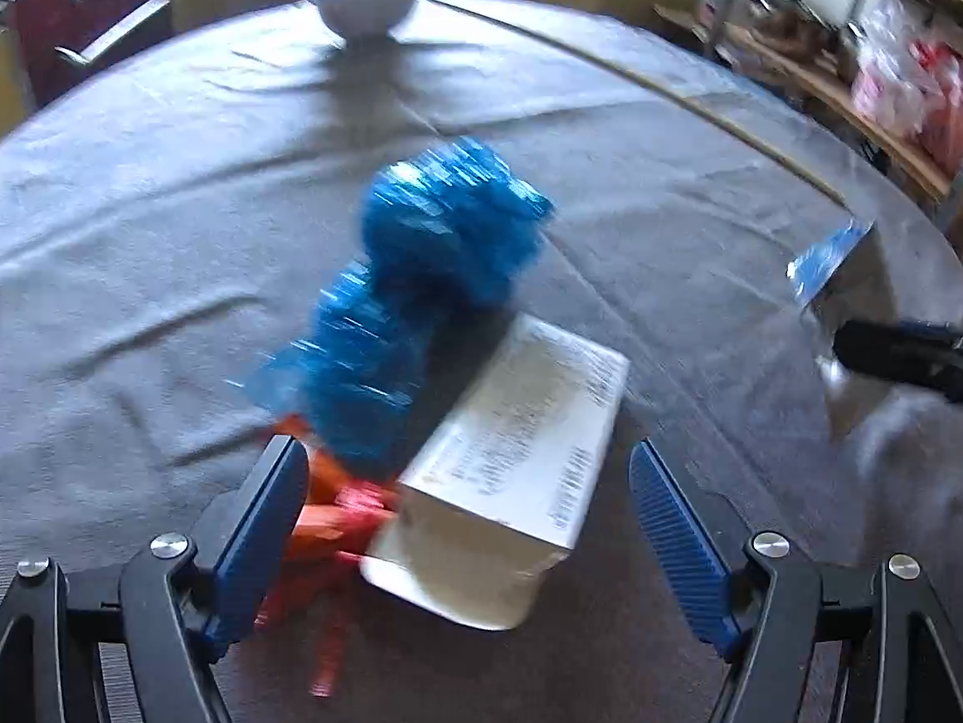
Operator: Is the white carton more than 30 mm wide, edge to edge?
Robot: Yes.
Operator: Calculate the distance from the crumpled blue plastic bag at [432, 269] to the white carton at [515, 444].
Robot: 73 mm.
Operator: Please tell me whether the grey-clothed round table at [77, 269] or the crumpled blue plastic bag is farther from the camera.
Robot: The grey-clothed round table.
